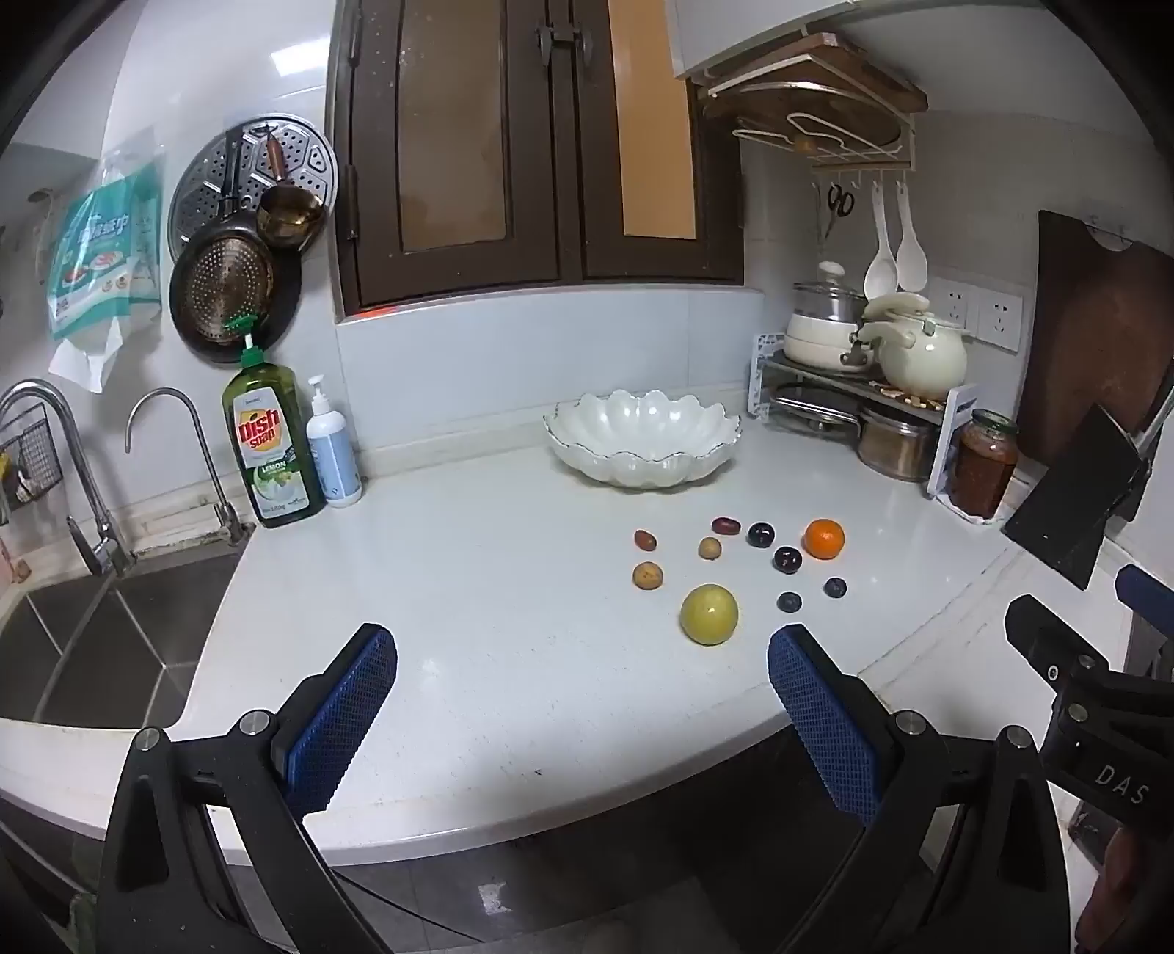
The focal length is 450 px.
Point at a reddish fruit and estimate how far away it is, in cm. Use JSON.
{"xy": [724, 523], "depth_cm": 48.3}
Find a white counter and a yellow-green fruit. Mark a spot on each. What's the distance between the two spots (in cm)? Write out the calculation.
White counter: at (456, 588), depth: about 42.1 cm
Yellow-green fruit: at (707, 615), depth: about 33.1 cm
Difference across the image: about 21.9 cm
Depth difference = 42.1 - 33.1 = 9.0 cm
Total distance = sqrt(difference across the image^2 + depth difference^2) = sqrt(21.9^2 + 9.0^2) = 23.7 cm
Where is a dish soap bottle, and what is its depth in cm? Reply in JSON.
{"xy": [269, 441], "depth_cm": 48.6}
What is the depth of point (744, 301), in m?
0.769
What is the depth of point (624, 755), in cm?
26.1
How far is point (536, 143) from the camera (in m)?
0.580
